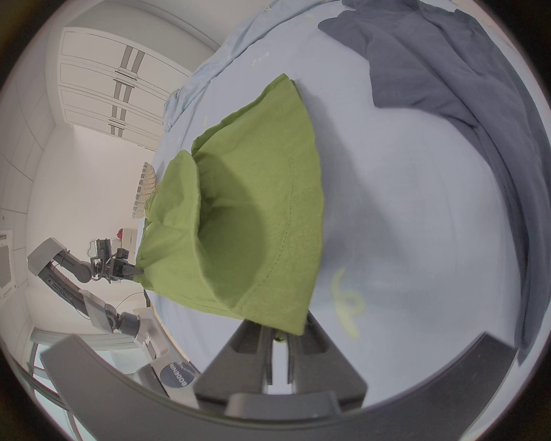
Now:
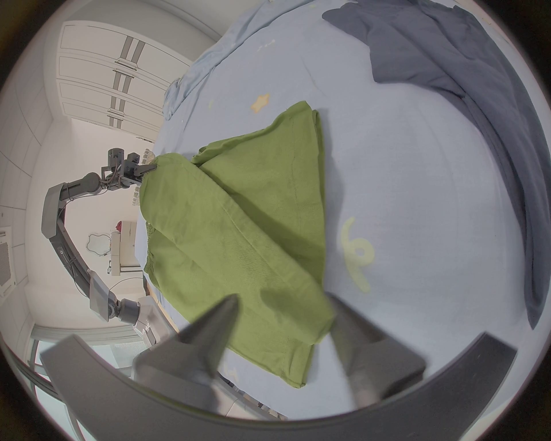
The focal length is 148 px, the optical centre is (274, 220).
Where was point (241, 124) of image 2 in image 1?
hidden
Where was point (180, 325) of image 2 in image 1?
[179, 341]
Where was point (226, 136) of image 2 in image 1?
hidden
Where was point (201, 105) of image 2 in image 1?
[197, 120]
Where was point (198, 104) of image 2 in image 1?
[195, 119]
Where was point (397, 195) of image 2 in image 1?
[394, 247]
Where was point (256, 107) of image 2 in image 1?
hidden
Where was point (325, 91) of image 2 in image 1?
[321, 116]
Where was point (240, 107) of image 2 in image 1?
hidden
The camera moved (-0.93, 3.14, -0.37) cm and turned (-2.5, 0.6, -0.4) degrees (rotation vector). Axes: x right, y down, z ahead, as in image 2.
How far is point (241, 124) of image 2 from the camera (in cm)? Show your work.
Same point in image 1: hidden, so can't triangulate
Estimated depth ≈ 20.2 cm
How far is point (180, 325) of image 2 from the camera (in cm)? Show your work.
Same point in image 1: (179, 341)
Lens distortion: too large to triangulate
Estimated depth ≈ 25.4 cm
